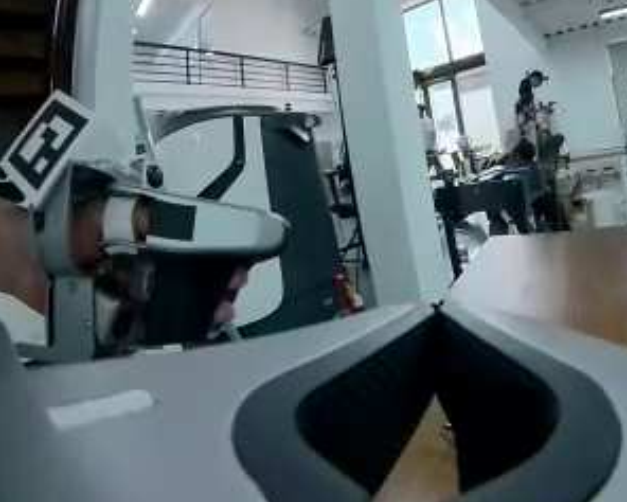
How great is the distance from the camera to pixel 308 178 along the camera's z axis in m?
1.418

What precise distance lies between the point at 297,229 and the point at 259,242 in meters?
1.207

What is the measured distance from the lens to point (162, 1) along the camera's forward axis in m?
5.416

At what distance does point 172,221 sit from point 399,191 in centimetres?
104.0

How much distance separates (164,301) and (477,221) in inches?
129.62

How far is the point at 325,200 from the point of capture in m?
1.470

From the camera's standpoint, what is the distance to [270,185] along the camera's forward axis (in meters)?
1.318

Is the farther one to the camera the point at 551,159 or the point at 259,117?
the point at 551,159

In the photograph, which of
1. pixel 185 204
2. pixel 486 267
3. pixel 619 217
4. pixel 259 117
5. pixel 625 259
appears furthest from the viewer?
pixel 619 217

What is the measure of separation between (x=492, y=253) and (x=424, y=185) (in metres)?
0.474

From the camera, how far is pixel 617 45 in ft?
8.212

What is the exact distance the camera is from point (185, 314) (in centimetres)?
21.3

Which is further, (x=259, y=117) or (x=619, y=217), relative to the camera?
(x=619, y=217)

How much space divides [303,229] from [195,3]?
7.048m

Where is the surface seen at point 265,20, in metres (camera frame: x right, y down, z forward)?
(-1.499, -5.128, 6.463)

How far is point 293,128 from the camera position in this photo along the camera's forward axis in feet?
4.426

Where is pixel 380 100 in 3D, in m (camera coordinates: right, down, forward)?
(0.220, -0.541, 1.067)

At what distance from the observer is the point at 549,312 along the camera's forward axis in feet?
1.592

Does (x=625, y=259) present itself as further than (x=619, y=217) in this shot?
No

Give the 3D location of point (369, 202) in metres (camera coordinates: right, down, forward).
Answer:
(0.216, -0.188, 1.267)

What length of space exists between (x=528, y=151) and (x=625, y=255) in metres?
2.112

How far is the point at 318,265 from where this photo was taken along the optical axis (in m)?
1.460

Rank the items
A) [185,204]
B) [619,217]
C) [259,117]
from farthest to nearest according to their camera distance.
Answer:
[619,217]
[259,117]
[185,204]
